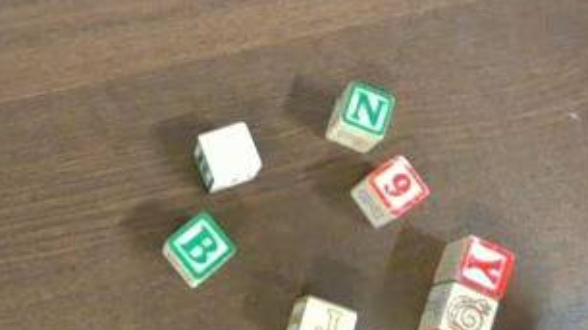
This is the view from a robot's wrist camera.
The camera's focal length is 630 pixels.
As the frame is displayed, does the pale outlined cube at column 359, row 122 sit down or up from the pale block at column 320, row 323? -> Up.
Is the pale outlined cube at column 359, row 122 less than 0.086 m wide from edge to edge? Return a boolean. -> True
